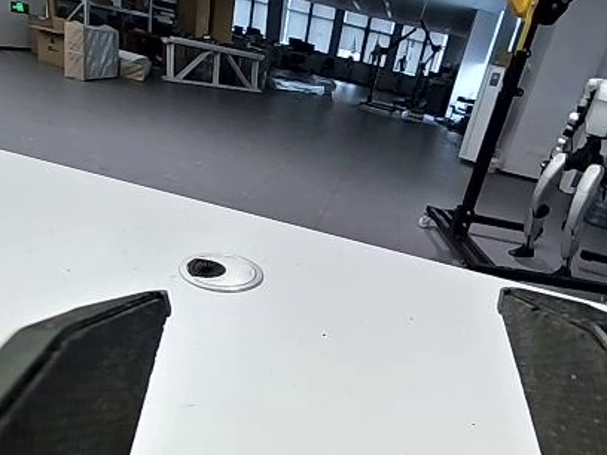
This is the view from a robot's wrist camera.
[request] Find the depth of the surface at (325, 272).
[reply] roughly 0.363 meters
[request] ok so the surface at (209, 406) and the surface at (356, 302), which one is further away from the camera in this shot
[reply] the surface at (356, 302)
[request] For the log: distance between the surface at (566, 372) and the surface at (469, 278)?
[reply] roughly 0.352 meters
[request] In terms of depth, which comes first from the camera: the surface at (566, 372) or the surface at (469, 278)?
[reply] the surface at (566, 372)
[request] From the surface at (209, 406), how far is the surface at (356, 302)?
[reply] roughly 0.148 meters
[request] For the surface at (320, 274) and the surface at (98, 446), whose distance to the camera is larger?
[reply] the surface at (320, 274)
